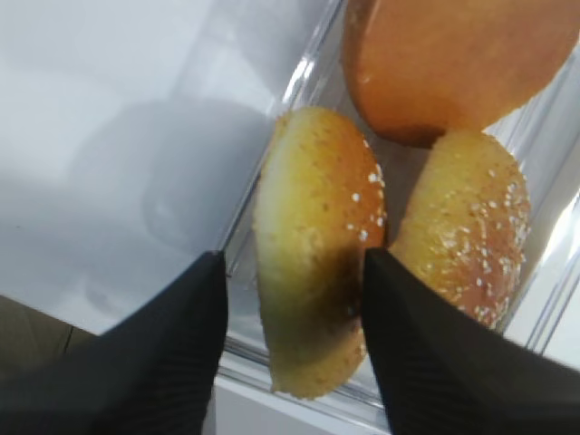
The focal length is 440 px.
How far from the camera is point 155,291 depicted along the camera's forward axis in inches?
7.65

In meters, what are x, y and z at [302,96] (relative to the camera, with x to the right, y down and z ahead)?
(0.005, -0.045, 0.197)

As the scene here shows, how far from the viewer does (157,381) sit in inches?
2.54

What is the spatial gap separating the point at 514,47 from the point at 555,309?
5.68 inches

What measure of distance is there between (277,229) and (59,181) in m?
0.12

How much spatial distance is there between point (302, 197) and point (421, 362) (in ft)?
0.17

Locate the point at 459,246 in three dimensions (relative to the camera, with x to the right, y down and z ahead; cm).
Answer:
(5.3, 1.5, 14.0)

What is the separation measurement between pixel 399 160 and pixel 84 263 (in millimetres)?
146

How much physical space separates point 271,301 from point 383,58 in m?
0.10

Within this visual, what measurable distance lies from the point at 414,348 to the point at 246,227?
127 millimetres

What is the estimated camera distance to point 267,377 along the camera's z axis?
0.688 ft

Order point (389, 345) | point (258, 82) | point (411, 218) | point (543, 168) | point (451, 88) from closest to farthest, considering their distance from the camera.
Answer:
point (389, 345)
point (411, 218)
point (451, 88)
point (258, 82)
point (543, 168)

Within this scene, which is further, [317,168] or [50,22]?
[50,22]

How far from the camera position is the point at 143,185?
18.8cm

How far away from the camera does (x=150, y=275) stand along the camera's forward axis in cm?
19.3

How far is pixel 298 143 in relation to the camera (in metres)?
0.12

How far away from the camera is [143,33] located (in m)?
0.18

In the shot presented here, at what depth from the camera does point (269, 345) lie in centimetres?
12.0

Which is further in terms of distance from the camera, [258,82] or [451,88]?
[258,82]

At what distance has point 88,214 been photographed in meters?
0.18

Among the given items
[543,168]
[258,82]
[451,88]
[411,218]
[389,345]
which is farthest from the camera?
[543,168]

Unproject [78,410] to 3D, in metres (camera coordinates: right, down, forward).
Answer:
(-0.024, 0.024, 0.051)

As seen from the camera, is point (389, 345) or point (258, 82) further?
point (258, 82)
